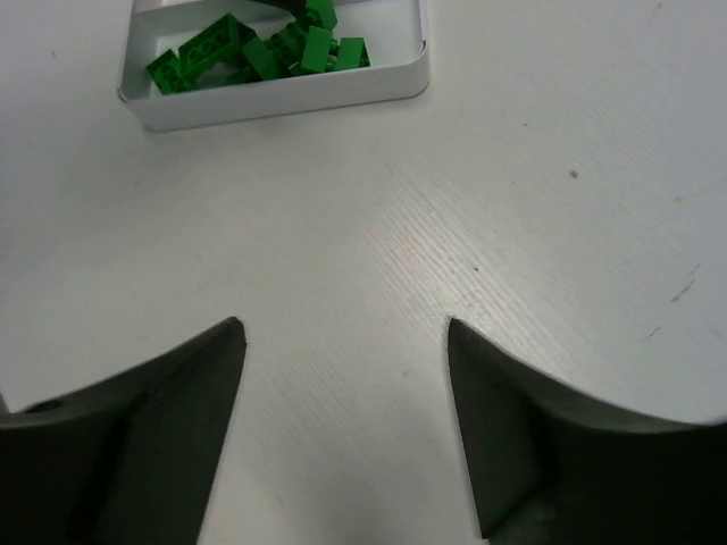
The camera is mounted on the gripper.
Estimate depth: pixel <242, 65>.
Around 15.5 in
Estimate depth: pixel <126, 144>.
Around 16.6 in
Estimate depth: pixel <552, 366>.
Around 12.1 in
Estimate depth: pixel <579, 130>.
Around 13.5 in
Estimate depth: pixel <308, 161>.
Around 15.0 in
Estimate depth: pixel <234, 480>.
Around 13.0 in
